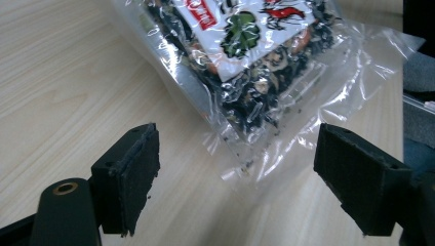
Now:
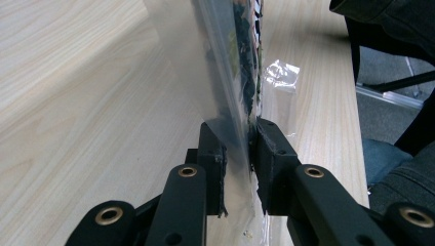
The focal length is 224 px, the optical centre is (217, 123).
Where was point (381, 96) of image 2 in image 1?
[422, 106]
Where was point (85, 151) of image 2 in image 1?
[133, 95]
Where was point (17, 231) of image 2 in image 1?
[74, 150]
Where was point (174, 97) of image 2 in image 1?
hidden
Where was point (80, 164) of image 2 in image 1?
[127, 105]
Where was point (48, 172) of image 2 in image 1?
[100, 108]
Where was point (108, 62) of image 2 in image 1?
hidden
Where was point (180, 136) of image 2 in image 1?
hidden
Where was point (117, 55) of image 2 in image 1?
hidden
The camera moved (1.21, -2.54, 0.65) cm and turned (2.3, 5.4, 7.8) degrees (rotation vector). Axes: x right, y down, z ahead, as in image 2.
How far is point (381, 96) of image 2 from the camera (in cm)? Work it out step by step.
In image 1: (422, 106)
Lens distortion: small
Corrected for the turn = (422, 106) rotated by (-2.3, -5.4, -7.8) degrees = (382, 92)
Shift in y = 92 - 96 = -4 px, too small to triangulate
Estimated depth ≈ 111.9 cm
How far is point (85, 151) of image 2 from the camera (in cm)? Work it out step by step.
In image 1: (133, 95)
Lens distortion: small
Corrected for the turn = (133, 95) rotated by (-2.3, -5.4, -7.8) degrees = (106, 117)
Shift in y = 117 - 151 = -34 px
Pixels from centre = 117 - 123 = -6 px
Depth = (focal length × move down - pixels from centre × move ahead) / shift = (224 × (-2.54) - (-6) × 0.65) / (-34) = (-568.96 - (-3.9)) / (-34) = -565.06 / (-34) = 16.6 cm
